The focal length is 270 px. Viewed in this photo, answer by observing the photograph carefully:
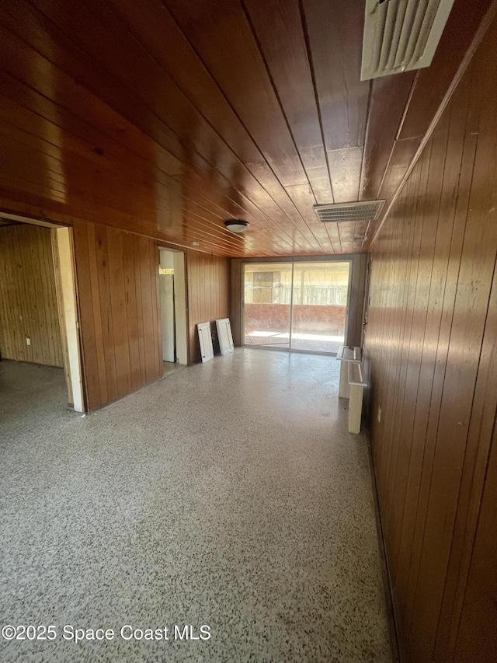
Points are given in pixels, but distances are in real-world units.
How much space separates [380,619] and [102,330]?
11.3 ft

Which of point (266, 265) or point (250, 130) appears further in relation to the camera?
point (266, 265)

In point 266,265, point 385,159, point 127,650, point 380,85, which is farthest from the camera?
point 266,265

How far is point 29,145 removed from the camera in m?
1.42

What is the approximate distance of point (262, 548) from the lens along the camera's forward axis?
1.56 m

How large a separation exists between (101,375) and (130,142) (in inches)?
109

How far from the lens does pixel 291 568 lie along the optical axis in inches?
57.2

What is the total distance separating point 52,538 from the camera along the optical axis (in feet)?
5.32

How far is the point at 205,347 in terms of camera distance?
5496 millimetres

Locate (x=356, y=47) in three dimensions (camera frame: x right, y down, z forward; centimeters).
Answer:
(32, -84, 80)

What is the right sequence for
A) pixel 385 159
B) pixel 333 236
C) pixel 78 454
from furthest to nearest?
pixel 333 236, pixel 78 454, pixel 385 159

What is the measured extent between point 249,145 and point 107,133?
27.1 inches

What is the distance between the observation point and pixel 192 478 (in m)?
2.14

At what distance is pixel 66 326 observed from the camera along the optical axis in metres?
3.10

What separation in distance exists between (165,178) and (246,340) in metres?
5.30

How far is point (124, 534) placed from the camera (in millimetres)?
1649

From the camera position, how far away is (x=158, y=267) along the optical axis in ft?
13.5

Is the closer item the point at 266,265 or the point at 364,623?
the point at 364,623

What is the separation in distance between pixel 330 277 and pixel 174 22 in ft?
19.1

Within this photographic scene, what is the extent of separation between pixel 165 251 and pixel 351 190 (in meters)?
3.80

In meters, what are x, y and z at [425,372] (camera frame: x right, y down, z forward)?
(0.70, 0.16, 1.06)

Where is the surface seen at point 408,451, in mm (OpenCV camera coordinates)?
(729, 548, 1224)

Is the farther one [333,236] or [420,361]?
[333,236]
